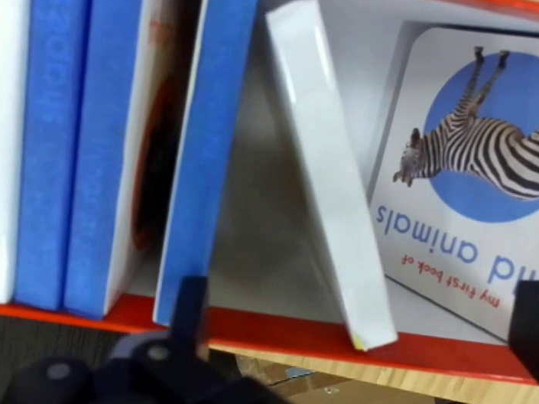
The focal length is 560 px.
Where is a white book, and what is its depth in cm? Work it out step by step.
Position in the image: (336, 180)
Edges: (288, 3), (372, 348)
Apparent size = sqrt((372 - 288)^2 + (348 - 3)^2) = 355 px
Actual size ≈ 9.9 cm
Distance from the camera = focal length * actual size / apparent size = 560 * 9.9 / 355 = 15.6 cm
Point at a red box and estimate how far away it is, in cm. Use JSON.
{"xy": [443, 352], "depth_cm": 18.0}
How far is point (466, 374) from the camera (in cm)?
17.0
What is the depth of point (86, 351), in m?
1.170
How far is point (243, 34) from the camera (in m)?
0.128
